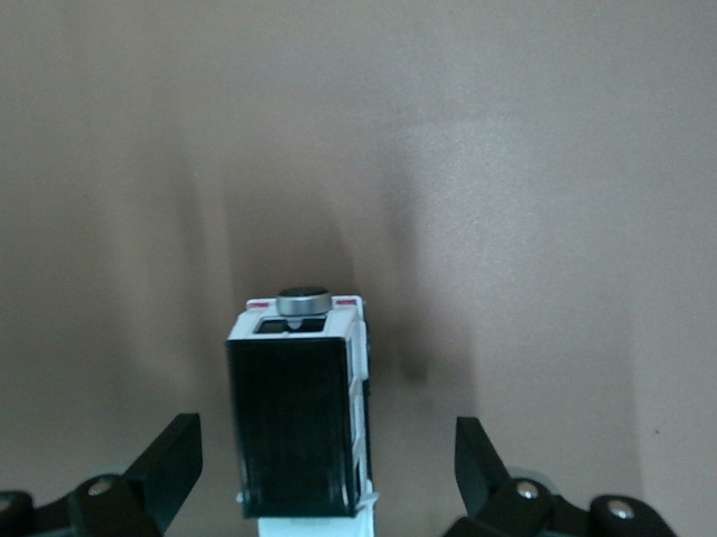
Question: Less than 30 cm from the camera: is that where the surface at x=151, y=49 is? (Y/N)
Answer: Y

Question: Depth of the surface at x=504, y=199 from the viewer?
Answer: about 19.2 cm

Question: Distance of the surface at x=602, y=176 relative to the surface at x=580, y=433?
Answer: about 12.1 cm

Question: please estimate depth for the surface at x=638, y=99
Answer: about 18.4 cm

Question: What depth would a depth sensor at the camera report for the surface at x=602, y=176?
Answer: about 18.9 cm

